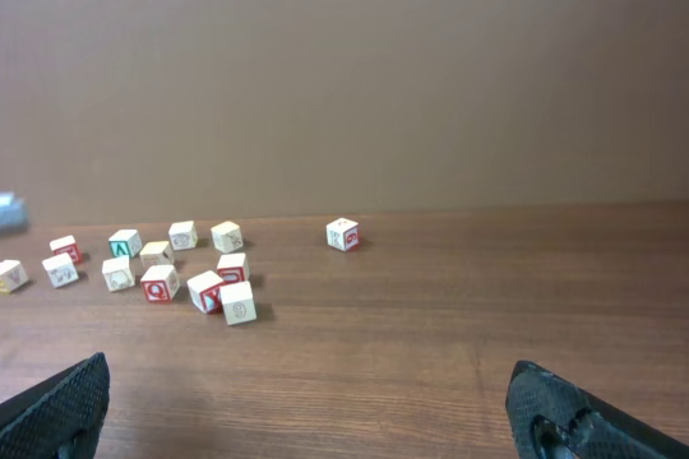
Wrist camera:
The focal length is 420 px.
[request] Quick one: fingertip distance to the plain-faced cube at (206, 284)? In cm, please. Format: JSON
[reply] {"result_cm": 36.0}
